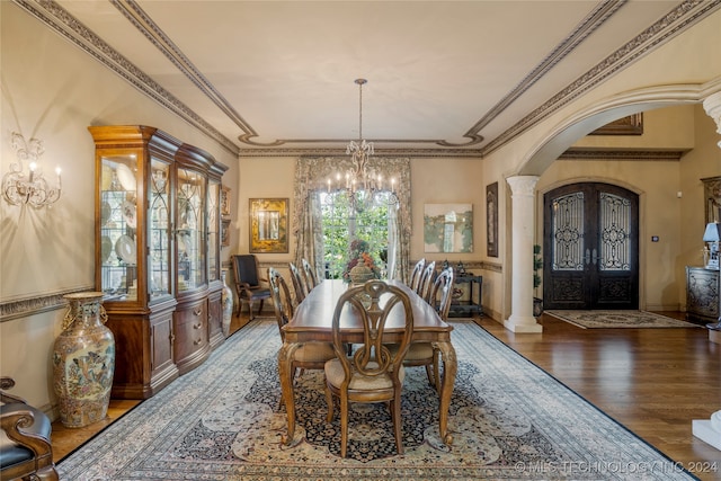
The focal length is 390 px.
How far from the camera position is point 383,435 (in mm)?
2564

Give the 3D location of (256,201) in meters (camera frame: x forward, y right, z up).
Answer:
(6.91, -1.85, 0.70)

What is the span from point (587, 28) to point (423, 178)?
409 cm

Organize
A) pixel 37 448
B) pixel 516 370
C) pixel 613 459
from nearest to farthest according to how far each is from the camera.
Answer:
pixel 37 448 → pixel 613 459 → pixel 516 370

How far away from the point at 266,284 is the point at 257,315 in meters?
0.62

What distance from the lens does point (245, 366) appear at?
399cm

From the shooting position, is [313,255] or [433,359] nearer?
[433,359]

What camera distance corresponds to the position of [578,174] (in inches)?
285

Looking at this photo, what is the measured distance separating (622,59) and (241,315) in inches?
238

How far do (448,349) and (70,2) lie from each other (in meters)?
3.36

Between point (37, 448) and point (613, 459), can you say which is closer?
point (37, 448)

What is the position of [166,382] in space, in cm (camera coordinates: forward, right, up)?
(342, -171, -125)

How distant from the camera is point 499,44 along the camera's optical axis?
321 cm

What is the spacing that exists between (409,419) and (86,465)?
2.00 meters

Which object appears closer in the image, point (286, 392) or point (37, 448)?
point (37, 448)

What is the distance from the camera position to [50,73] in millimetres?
2717

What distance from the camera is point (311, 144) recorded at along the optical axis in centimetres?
660

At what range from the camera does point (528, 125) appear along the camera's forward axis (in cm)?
507

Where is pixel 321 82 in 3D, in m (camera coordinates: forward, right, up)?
(3.98, -0.40, 1.61)

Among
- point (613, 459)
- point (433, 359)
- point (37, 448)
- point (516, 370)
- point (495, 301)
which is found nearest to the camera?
point (37, 448)

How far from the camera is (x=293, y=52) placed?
3320 millimetres

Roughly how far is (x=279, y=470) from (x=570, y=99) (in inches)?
169

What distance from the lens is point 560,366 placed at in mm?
4016
